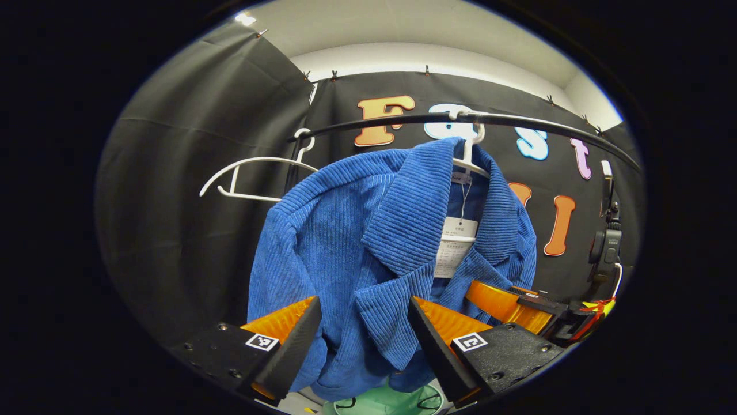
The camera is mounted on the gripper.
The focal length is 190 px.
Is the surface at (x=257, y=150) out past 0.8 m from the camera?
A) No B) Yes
A
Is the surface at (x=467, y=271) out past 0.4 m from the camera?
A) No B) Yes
A
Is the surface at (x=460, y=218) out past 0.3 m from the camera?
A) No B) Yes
A
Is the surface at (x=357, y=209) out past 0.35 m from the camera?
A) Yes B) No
B
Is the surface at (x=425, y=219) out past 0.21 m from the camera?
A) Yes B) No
B
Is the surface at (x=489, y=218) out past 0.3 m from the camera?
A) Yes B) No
B
